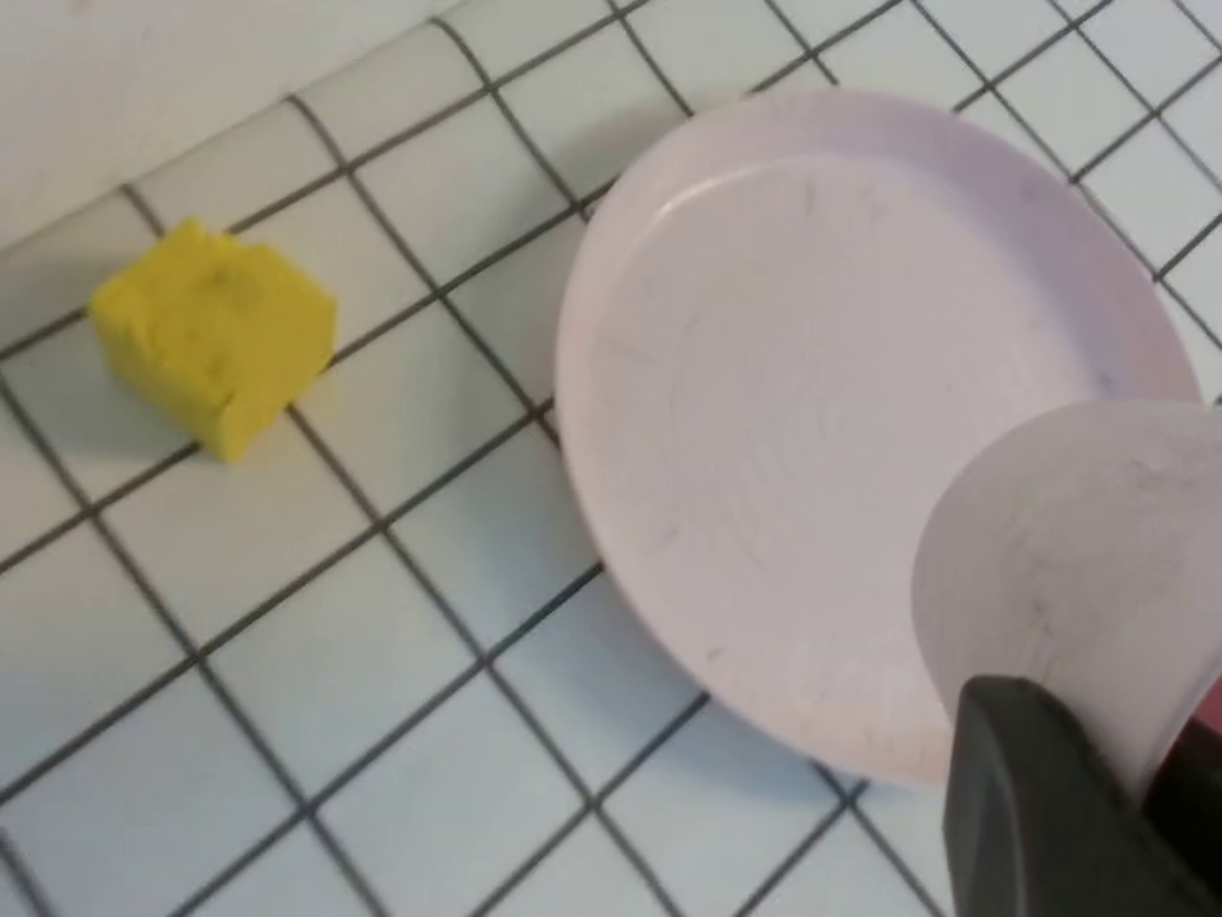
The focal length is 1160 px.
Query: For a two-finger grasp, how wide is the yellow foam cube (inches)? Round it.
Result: about 2 inches
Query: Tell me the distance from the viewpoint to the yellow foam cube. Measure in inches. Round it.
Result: about 10 inches
